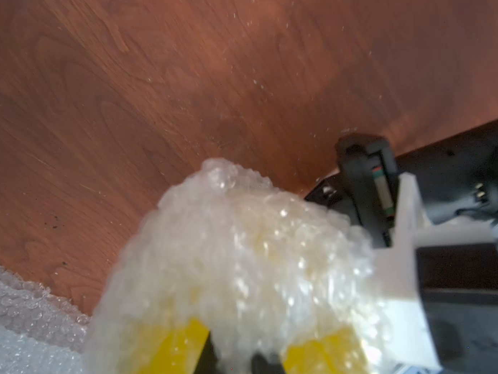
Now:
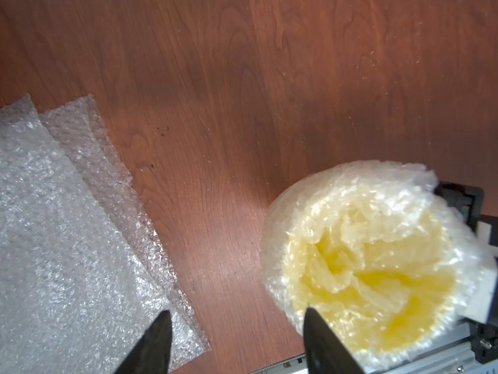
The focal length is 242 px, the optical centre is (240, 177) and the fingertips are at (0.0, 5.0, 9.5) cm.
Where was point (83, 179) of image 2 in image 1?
out of view
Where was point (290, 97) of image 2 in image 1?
[170, 101]
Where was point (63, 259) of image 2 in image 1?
out of view
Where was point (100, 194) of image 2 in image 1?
[26, 323]
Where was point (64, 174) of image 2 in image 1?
out of view
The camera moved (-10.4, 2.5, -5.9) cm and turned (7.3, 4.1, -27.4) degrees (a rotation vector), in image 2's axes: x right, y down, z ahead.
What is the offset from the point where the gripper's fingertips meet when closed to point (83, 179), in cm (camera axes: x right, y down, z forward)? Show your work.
In image 1: out of view, so can't triangulate
Depth ≈ 24.9 cm
Right of the camera = (x - centre x) · depth / focal length = (83 - 240) · 24.9 / 242 = -16.2 cm
Down from the camera = (y - centre y) · depth / focal length = (179 - 177) · 24.9 / 242 = 0.2 cm
Offset = (right, down, depth) - fingertips = (-16.2, 0.2, 24.9) - (0.0, 5.0, 9.5) = (-16.2, -4.8, 15.4) cm
Between the fingers? no
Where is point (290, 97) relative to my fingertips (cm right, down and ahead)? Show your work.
In image 1: (170, 101)
Lens distortion: small
With the camera's turn undone = (170, 101) rotated by (-7.3, -4.1, 27.4) degrees = (190, 105)
Parallax in x = 190 - 290 = -100 px
Pixels from centre = 190 - 240 = -50 px
Depth = (focal length · move right - pixels from centre · move ahead) / parallax = (242 · (-10.4) - (-50) · (-5.9)) / (-100) = (-2516.8 - 295) / (-100) = -2811.8 / (-100) = 28.1 cm
Right of the camera ≈ 5.8 cm
Down from the camera ≈ -8.8 cm
Offset = (right, down, depth) - fingertips = (5.8, -8.8, 28.1) - (0.0, 5.0, 9.5) = (5.8, -13.8, 18.6) cm
Between the fingers? no
